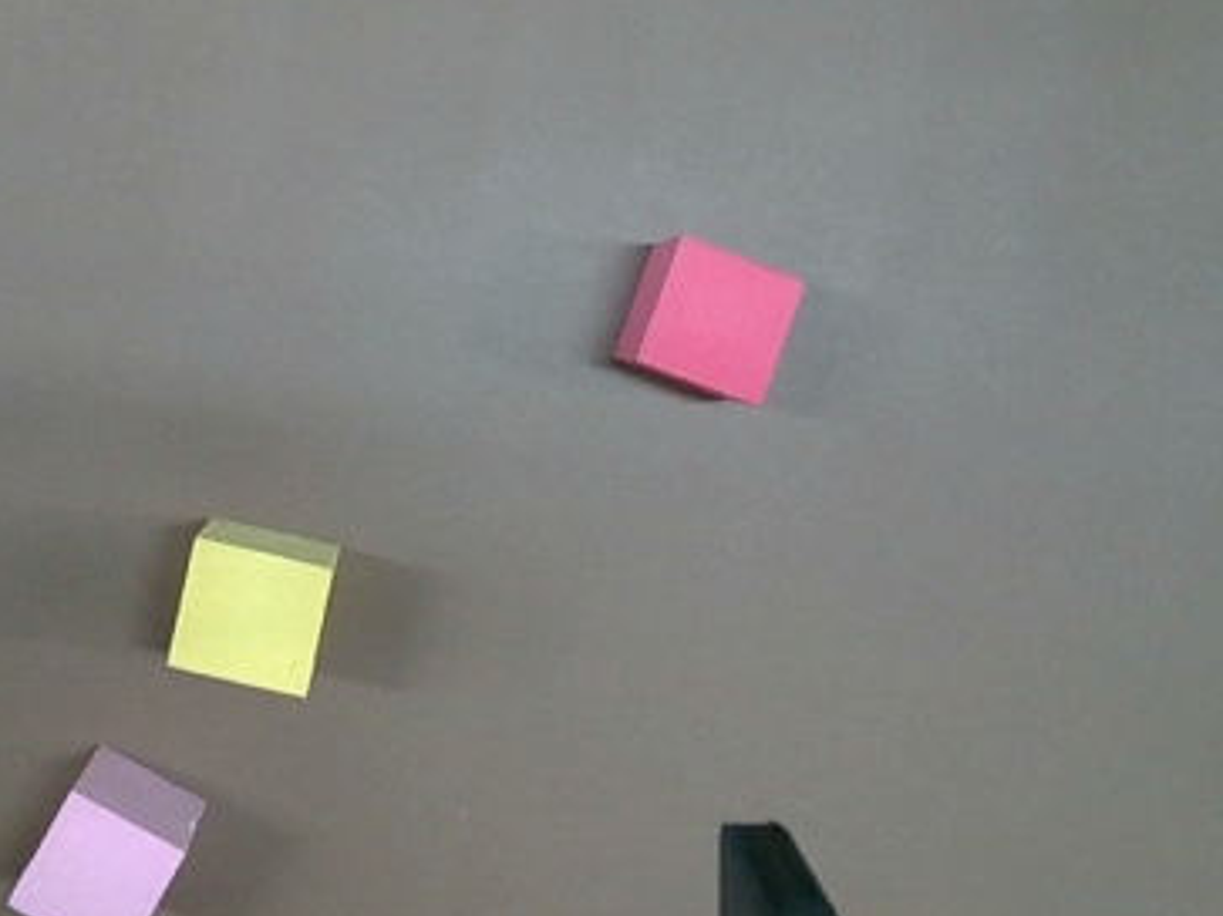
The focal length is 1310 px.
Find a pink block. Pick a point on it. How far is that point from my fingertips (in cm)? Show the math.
Where the fingertips would meet: at (339, 843), depth ≈ 16.4 cm
Pink block: at (109, 860), depth ≈ 57.4 cm
Forward = object depth - fingertip depth = 57.4 - 16.4 = 41.0 cm
Right of the fingertips ≈ -12.9 cm
Down from the fingertips ≈ 15.7 cm
Straight-line distance = √(forward² + right² + down²) = √(41.0² + (-12.9)² + 15.7²) = 45.8 cm
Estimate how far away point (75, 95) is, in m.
0.62
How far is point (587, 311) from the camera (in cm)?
63.0
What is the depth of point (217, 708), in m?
0.64
